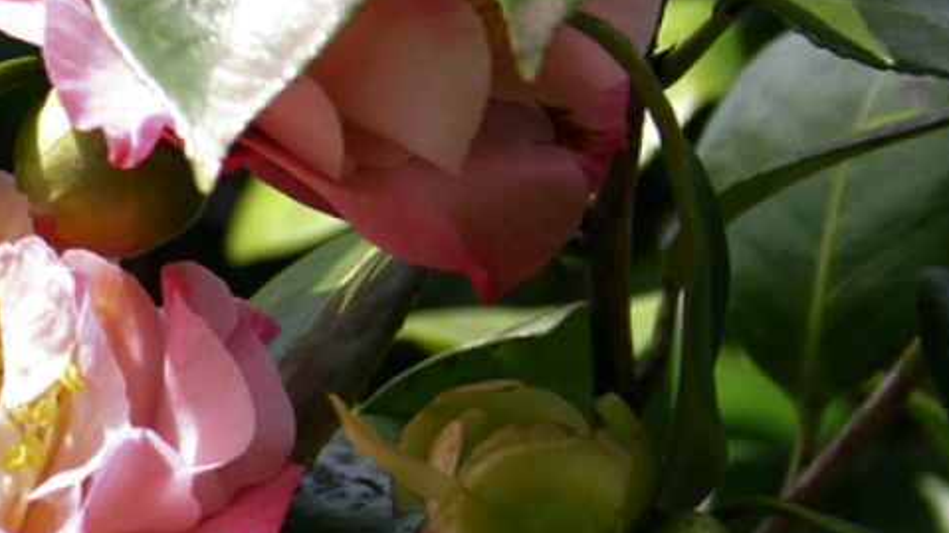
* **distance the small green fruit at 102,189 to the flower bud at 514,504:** 6.1 centimeters
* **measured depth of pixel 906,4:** 46.7 centimeters
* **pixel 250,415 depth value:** 46.2 centimeters
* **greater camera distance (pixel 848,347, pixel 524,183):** Pixel 848,347
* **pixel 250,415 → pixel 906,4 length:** 9.0 centimeters
